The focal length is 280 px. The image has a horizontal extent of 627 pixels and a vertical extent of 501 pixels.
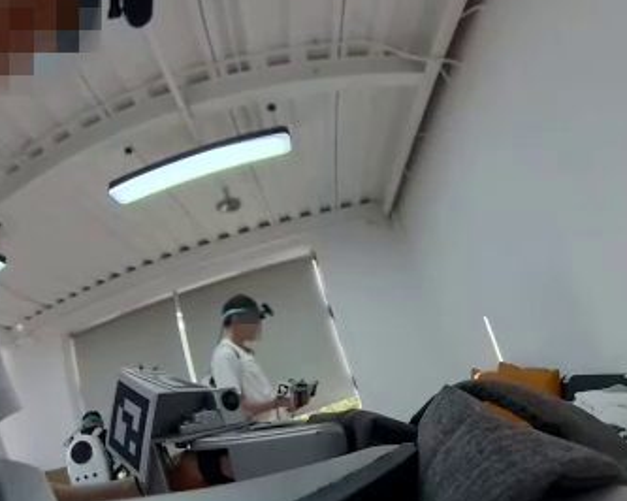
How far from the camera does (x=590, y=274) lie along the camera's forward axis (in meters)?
0.802

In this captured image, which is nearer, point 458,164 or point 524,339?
point 524,339

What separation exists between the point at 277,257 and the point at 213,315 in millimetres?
969

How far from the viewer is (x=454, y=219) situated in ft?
6.426

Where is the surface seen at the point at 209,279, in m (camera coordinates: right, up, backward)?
(-1.187, -0.303, -3.425)

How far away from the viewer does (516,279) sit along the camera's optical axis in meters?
1.323

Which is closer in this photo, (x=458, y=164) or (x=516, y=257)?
(x=516, y=257)

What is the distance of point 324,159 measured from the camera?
2.572m

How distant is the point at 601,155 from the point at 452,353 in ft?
7.495

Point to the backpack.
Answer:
[516,481]

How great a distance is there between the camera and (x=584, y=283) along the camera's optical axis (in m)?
0.835

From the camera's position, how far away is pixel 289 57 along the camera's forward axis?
65.35 inches

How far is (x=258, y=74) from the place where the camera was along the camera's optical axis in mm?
1677

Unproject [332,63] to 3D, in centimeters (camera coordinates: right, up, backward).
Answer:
(4.2, 113.0, -167.8)

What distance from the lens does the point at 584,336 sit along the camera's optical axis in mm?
840

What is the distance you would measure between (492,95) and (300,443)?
175.5cm

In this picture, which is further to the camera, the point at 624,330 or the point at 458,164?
the point at 458,164

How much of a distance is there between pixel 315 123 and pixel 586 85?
5.814ft
